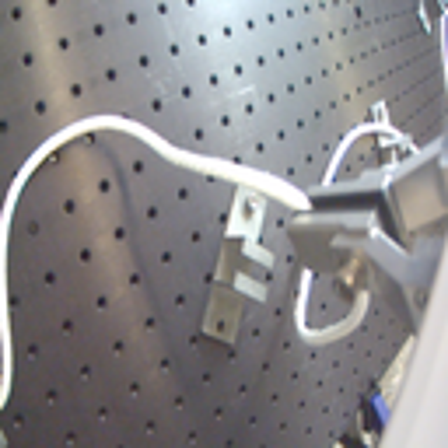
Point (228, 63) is 0.0 centimeters above the tabletop.
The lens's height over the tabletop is 23.0 centimeters.
